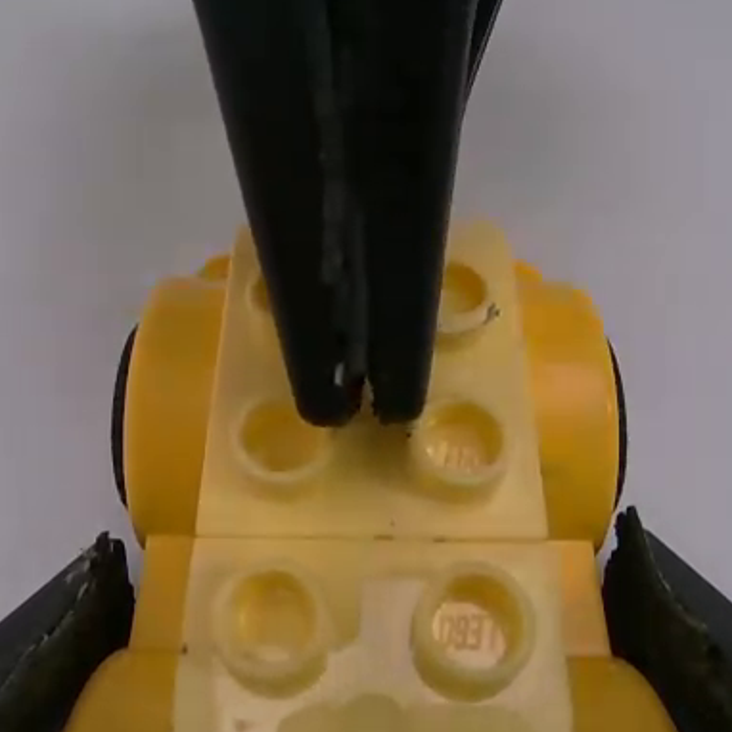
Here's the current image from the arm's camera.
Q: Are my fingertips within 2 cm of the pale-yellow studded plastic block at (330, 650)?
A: No.
